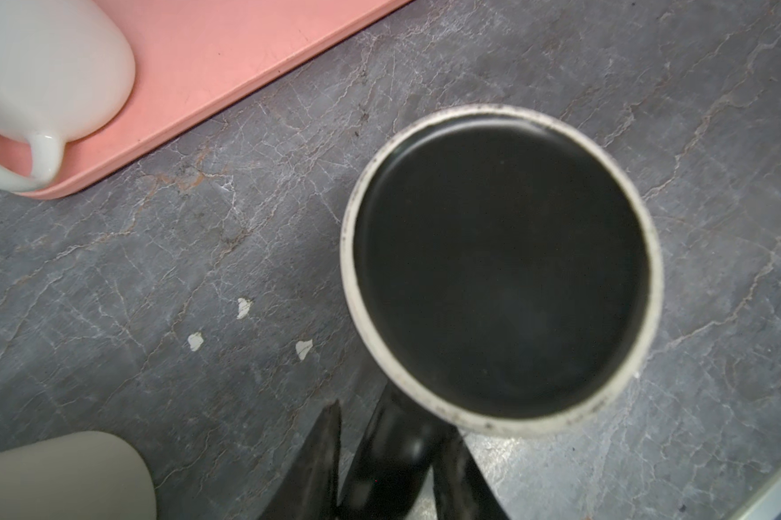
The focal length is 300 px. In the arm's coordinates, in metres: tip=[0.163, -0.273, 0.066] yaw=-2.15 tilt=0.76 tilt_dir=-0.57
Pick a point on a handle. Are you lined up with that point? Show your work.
Handle: at (48, 146)
Where the gripper would land if it went straight down: (383, 422)
Error right in the image ≈ -0.198 m
Error up in the image ≈ 0.127 m
Image right, in the arm's axes = (cos(yaw), sin(yaw)) = (cos(-2.15), sin(-2.15)) = (-0.547, -0.837)
Image up, in the arm's axes = (-sin(yaw), cos(yaw)) = (0.837, -0.547)
Move = error right × image right + error up × image up = -0.198 × (-0.547, -0.837) + 0.127 × (0.837, -0.547) = (0.215, 0.096) m
Goal = tip + move = (0.163, -0.273) + (0.215, 0.096) = (0.378, -0.177) m
Distance to move = √(0.215² + 0.096²) = 0.235 m
Lined up (within 0.02 m)? 0.235 ≥ 0.02, so no
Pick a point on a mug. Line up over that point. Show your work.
Mug: at (42, 69)
Where the gripper would land if it went straight down: (383, 422)
Error right in the image ≈ -0.178 m
Error up in the image ≈ 0.152 m
Image right, in the arm's axes = (cos(yaw), sin(yaw)) = (cos(-2.15), sin(-2.15)) = (-0.547, -0.837)
Image up, in the arm's axes = (-sin(yaw), cos(yaw)) = (0.837, -0.547)
Move = error right × image right + error up × image up = -0.178 × (-0.547, -0.837) + 0.152 × (0.837, -0.547) = (0.225, 0.066) m
Goal = tip + move = (0.163, -0.273) + (0.225, 0.066) = (0.388, -0.207) m
Distance to move = √(0.225² + 0.066²) = 0.234 m
Lined up to begin with (within 0.02 m)? 0.234 ≥ 0.02, so no
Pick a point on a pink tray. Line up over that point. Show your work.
Pink tray: at (214, 41)
Where the gripper would land if it went straight down: (383, 422)
Error right in the image ≈ -0.122 m
Error up in the image ≈ 0.219 m
Image right, in the arm's axes = (cos(yaw), sin(yaw)) = (cos(-2.15), sin(-2.15)) = (-0.547, -0.837)
Image up, in the arm's axes = (-sin(yaw), cos(yaw)) = (0.837, -0.547)
Move = error right × image right + error up × image up = -0.122 × (-0.547, -0.837) + 0.219 × (0.837, -0.547) = (0.250, -0.018) m
Goal = tip + move = (0.163, -0.273) + (0.250, -0.018) = (0.413, -0.291) m
Distance to move = √(0.250² + (-0.018)²) = 0.251 m
Lined up to begin with (within 0.02 m)? 0.251 ≥ 0.02, so no
